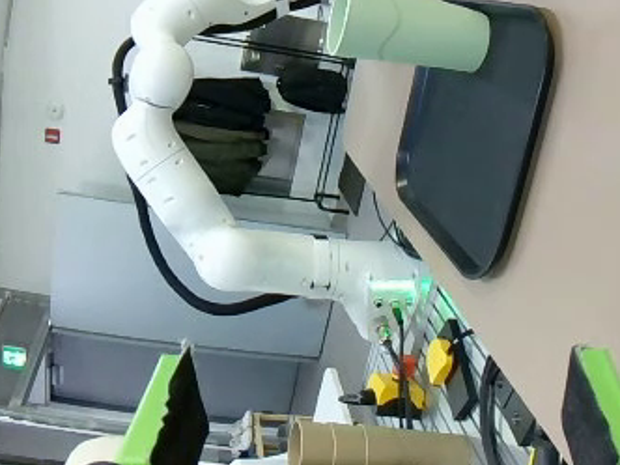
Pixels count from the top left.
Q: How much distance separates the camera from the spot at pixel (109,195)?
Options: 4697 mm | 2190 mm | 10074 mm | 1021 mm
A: 4697 mm
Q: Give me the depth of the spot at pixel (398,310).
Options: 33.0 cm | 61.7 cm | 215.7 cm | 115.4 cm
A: 115.4 cm
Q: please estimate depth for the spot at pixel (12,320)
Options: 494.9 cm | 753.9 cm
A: 494.9 cm
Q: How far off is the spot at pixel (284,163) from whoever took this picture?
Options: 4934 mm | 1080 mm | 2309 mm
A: 4934 mm
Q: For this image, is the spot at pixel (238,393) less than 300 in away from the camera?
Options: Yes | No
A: Yes
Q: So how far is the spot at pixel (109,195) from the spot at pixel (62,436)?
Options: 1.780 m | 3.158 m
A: 1.780 m
